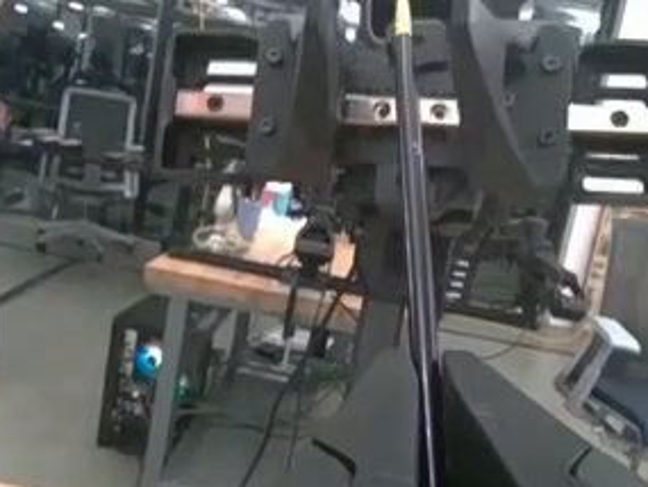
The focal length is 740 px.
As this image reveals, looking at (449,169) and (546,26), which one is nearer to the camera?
(546,26)

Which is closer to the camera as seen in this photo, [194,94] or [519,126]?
[519,126]

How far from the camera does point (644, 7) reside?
4.479m

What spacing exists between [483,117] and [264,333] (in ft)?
10.249

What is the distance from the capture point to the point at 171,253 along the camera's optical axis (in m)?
2.102

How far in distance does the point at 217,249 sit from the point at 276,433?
2.514 ft

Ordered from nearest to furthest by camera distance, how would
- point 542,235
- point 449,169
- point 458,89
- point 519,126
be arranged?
point 458,89 < point 519,126 < point 449,169 < point 542,235

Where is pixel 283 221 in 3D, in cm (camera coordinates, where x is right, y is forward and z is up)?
(-13.4, 253.0, 7.3)

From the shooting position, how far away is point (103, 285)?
177.81 inches

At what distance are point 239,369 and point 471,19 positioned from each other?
283.6 centimetres

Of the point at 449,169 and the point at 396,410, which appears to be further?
the point at 449,169

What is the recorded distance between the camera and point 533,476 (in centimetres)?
6.6

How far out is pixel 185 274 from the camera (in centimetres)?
194.8

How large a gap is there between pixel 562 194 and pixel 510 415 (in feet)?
0.589

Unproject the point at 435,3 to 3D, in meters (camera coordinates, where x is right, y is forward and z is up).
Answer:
(0.044, 0.287, 0.094)

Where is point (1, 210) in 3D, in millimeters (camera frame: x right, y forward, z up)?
(-2089, 4945, 214)

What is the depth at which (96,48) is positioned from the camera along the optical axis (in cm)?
487.0

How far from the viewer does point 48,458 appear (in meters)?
2.515

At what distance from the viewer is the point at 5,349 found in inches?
133.02

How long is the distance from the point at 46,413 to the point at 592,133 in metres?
2.915

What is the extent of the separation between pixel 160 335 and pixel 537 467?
2581 millimetres

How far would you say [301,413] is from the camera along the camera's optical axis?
270.7 cm

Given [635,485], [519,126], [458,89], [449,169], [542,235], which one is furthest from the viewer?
[542,235]
